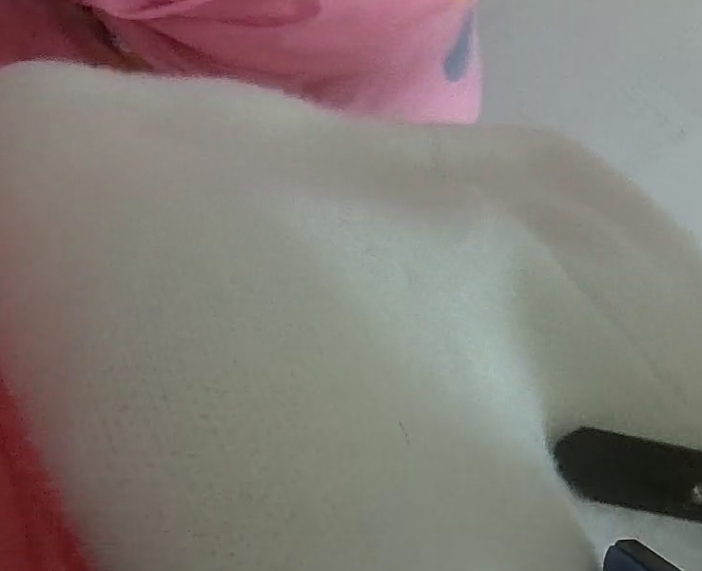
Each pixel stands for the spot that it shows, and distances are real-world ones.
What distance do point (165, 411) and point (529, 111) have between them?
49.73 inches

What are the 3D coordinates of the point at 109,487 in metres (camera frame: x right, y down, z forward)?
(-0.040, 0.032, 0.109)

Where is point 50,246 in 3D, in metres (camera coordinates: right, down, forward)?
(-0.057, -0.009, 0.128)

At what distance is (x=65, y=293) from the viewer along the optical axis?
0.124 meters

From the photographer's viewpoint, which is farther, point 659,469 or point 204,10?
point 204,10

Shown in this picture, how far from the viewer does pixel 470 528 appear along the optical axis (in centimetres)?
12.3

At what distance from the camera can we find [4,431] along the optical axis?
0.661 ft

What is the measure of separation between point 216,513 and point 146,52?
25.1cm

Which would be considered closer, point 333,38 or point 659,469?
point 659,469

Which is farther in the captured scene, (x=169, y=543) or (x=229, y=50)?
(x=229, y=50)

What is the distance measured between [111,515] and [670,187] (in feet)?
3.994

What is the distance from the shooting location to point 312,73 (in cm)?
34.0

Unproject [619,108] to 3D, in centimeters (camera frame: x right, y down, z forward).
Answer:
(46.5, -32.4, 118.2)

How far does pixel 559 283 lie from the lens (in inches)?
7.10

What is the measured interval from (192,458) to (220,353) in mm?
19

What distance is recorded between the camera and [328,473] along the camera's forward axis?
11.8 cm

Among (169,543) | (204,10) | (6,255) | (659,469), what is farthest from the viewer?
(204,10)

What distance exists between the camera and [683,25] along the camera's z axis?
1098mm

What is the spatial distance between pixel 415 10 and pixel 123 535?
26.8 cm

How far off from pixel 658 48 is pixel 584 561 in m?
1.208

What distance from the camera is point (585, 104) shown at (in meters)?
1.215

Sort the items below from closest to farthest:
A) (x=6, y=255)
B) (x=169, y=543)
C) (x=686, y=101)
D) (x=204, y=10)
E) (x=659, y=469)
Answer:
(x=169, y=543) < (x=6, y=255) < (x=659, y=469) < (x=204, y=10) < (x=686, y=101)

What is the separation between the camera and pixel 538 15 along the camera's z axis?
1.239 m
